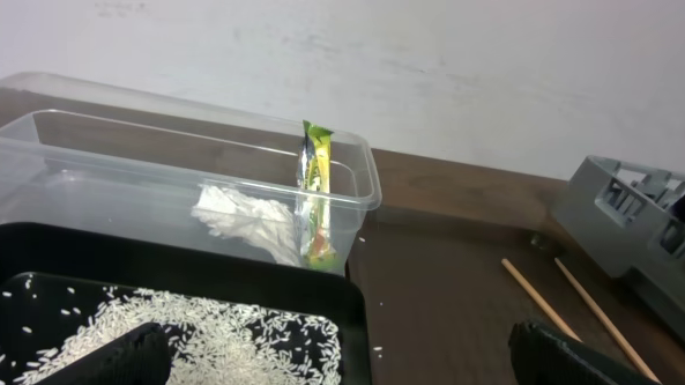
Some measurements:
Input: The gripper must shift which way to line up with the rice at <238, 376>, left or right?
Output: left
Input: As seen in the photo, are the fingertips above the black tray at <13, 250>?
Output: no
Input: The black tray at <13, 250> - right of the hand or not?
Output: no
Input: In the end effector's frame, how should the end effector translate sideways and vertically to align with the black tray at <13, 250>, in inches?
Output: left: 9.0 in / down: 2.8 in
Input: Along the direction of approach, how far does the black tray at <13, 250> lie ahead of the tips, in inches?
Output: 6.0 in
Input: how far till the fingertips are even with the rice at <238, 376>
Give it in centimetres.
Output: 10.2 cm
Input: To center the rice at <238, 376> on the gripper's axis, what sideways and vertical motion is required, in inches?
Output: left: 2.6 in / down: 5.4 in
